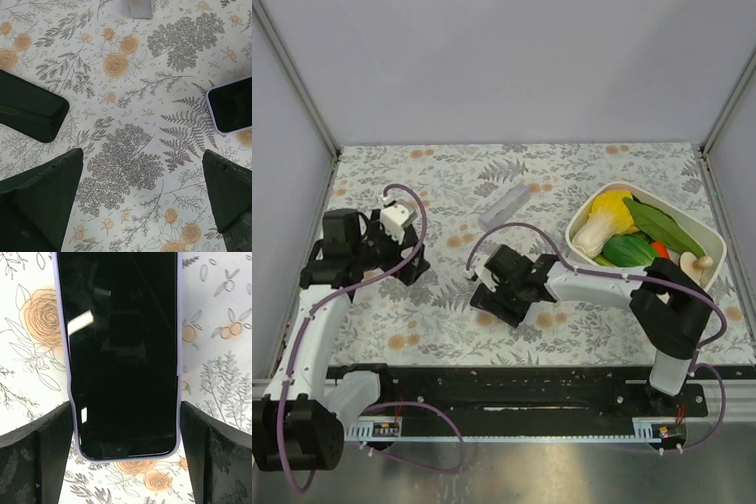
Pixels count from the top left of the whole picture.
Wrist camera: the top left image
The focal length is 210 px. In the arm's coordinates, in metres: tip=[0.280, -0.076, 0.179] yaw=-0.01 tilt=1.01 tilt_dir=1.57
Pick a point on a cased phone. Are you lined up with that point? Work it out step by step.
Cased phone: pixel (240, 105)
Where the gripper would land if lowered straight down: (144, 156)
Gap right in the picture ≈ 0.145 m
Gap up in the picture ≈ 0.076 m
Picture right, in the arm's axes = (cos(yaw), sin(yaw)) = (cos(-0.01), sin(-0.01)) = (1.000, -0.010)
Picture up, in the arm's axes = (-sin(yaw), cos(yaw)) = (0.010, 1.000)
Move = gap right × picture right + gap up × picture up = 0.145 × (1.000, -0.010) + 0.076 × (0.010, 1.000) = (0.146, 0.075) m
Target = tip + move = (0.280, -0.076) + (0.146, 0.075) = (0.426, -0.001) m
Length of the move = √(0.146² + 0.075²) = 0.164 m
Lined up (within 0.02 m)? 0.164 ≥ 0.02, so no
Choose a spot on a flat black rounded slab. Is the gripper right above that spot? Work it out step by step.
Flat black rounded slab: pixel (20, 102)
Where the gripper would land if lowered straight down: (144, 156)
Gap right in the picture ≈ -0.194 m
Gap up in the picture ≈ 0.080 m
Picture right, in the arm's axes = (cos(yaw), sin(yaw)) = (cos(-0.01), sin(-0.01)) = (1.000, -0.010)
Picture up, in the arm's axes = (-sin(yaw), cos(yaw)) = (0.010, 1.000)
Move = gap right × picture right + gap up × picture up = -0.194 × (1.000, -0.010) + 0.080 × (0.010, 1.000) = (-0.193, 0.082) m
Target = tip + move = (0.280, -0.076) + (-0.193, 0.082) = (0.087, 0.006) m
Length of the move = √((-0.193)² + 0.082²) = 0.210 m
Lined up (within 0.02 m)? 0.210 ≥ 0.02, so no
